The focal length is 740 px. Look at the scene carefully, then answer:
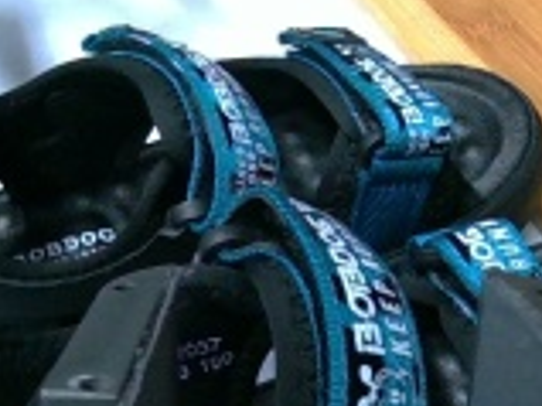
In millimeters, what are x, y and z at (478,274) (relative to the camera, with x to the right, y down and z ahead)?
(38, 13, 135)

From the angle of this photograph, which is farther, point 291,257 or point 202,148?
point 202,148

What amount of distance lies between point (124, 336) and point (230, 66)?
0.457 feet

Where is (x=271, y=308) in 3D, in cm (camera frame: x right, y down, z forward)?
(0.0, 1.7, 11.8)

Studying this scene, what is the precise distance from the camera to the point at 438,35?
0.285 meters

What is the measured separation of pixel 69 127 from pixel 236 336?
0.328ft

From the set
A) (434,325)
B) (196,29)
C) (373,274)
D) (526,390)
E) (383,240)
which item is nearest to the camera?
(526,390)

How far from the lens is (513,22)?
291 millimetres

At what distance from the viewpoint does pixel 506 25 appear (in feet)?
0.952

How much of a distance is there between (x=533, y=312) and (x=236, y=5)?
266mm

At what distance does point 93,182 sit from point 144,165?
16 mm

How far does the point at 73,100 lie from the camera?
7.61 inches

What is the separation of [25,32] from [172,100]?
0.670 feet

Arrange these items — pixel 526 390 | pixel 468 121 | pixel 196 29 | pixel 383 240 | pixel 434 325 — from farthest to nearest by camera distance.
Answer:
pixel 196 29 > pixel 468 121 > pixel 383 240 > pixel 434 325 > pixel 526 390

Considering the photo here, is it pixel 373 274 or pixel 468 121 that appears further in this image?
pixel 468 121

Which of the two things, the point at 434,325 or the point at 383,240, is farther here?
the point at 383,240

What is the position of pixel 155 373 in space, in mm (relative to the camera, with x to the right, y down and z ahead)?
(-13, 19, 80)

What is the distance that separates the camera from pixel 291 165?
0.195 m

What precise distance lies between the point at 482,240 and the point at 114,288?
80 millimetres

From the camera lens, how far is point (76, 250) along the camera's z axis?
0.198 metres

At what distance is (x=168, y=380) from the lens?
88 mm

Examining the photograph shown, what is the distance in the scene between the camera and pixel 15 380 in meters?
0.128

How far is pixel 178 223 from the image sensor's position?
5.94 inches
